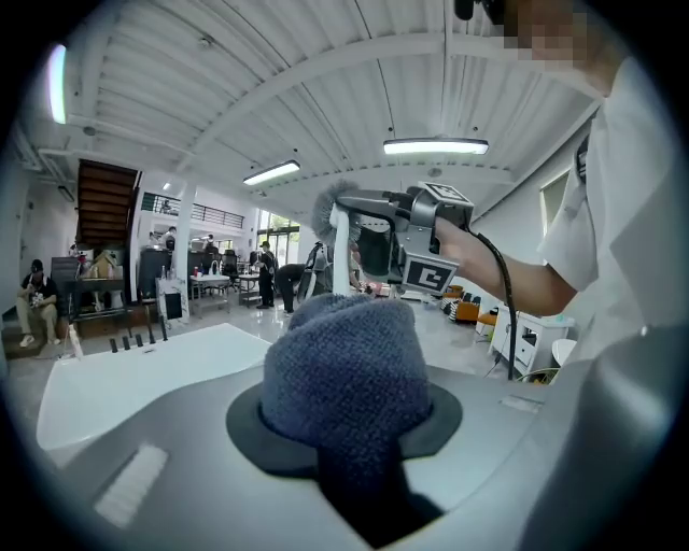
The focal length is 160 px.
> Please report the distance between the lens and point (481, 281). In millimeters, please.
173 mm
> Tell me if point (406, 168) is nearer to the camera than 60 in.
No
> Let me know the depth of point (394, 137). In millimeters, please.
1703 mm
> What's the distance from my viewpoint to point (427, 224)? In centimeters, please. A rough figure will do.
18 cm
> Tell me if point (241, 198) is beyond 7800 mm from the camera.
No
